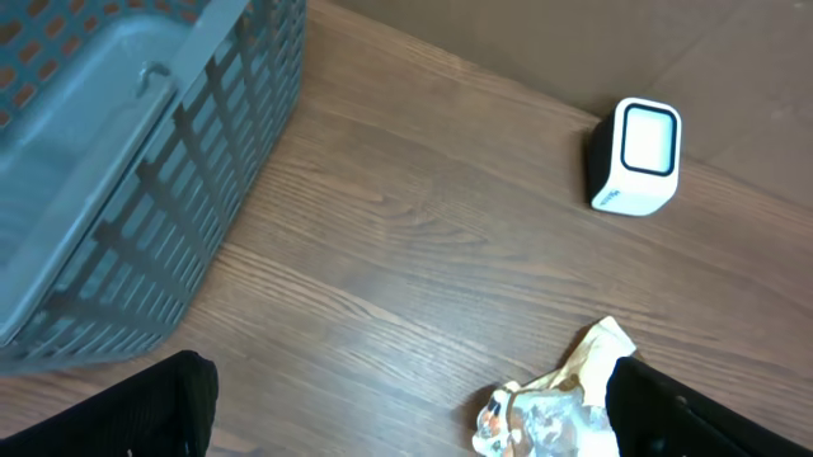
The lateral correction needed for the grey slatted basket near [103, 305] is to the left.
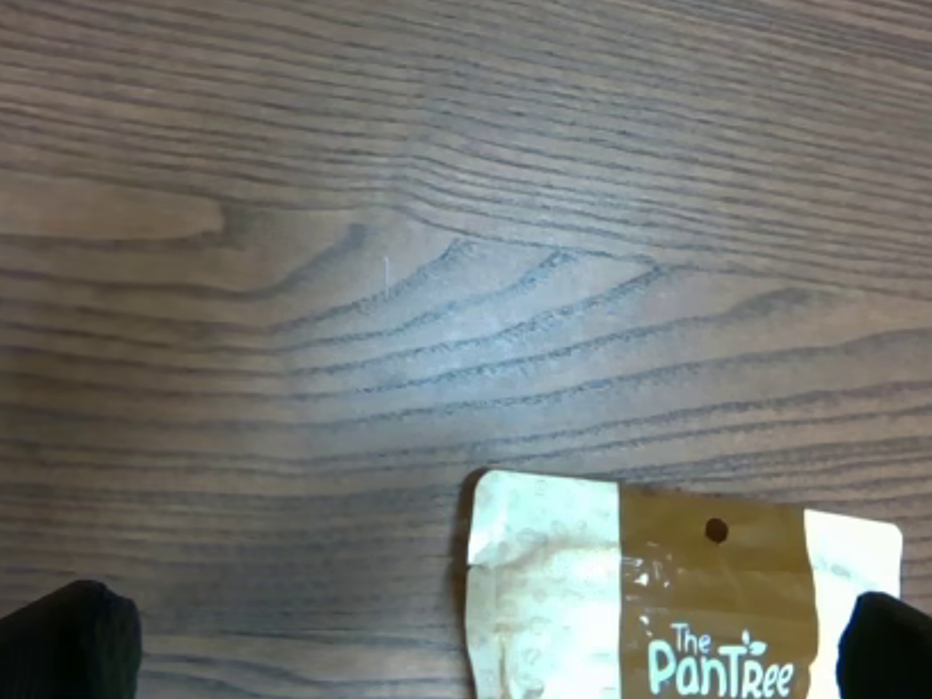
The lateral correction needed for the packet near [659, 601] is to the right.
